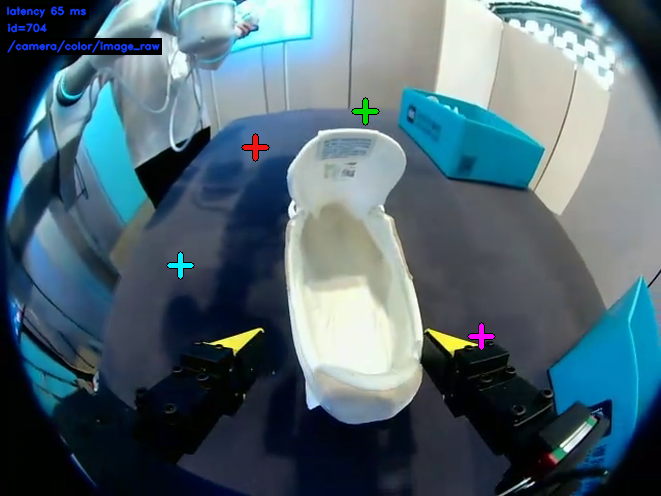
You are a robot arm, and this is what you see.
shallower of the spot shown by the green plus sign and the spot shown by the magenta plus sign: the spot shown by the magenta plus sign
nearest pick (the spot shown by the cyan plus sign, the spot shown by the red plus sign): the spot shown by the cyan plus sign
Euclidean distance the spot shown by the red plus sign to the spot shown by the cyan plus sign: 38.4 cm
